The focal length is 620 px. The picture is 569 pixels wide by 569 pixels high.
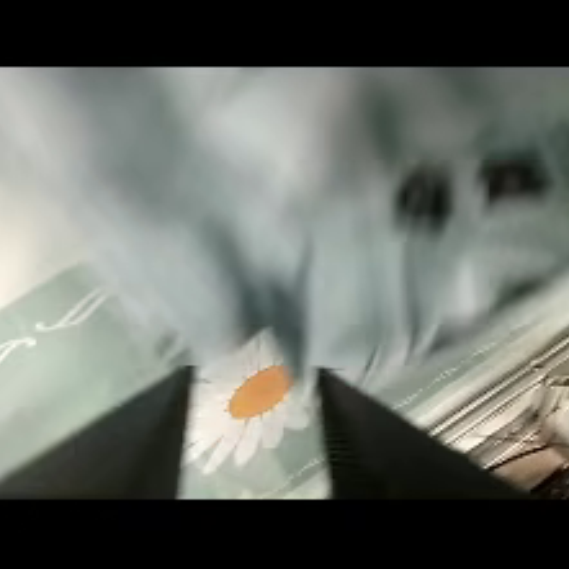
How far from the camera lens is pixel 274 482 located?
0.389 meters

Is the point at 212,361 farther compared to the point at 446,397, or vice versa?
the point at 446,397

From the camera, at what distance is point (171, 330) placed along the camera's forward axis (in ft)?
0.809

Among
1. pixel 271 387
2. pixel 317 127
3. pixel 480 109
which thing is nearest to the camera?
pixel 317 127

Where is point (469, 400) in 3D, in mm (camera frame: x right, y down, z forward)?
(146, 91, 490)

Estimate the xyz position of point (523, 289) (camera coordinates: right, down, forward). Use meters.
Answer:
(0.156, 0.003, 0.410)

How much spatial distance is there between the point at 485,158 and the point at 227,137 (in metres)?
0.141

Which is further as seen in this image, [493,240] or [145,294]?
[493,240]

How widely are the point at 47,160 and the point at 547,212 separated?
0.285m

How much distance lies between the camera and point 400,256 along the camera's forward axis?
0.303 metres

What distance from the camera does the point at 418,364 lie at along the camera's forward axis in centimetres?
39.6

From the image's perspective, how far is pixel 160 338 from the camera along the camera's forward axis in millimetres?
246

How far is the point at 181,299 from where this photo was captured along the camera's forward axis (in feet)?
0.783

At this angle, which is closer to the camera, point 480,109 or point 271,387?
point 480,109

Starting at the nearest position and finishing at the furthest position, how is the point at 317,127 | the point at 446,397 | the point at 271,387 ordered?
the point at 317,127
the point at 271,387
the point at 446,397

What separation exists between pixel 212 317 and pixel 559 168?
206 mm

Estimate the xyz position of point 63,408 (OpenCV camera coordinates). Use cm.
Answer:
(-8.7, 4.9, 24.1)

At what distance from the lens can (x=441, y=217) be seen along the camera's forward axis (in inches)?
11.86

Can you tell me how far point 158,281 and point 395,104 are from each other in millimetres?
111

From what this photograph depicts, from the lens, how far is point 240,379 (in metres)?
0.296

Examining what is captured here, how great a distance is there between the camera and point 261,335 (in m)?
0.282

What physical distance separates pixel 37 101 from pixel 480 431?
1.582 ft

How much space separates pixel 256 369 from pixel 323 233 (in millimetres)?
78
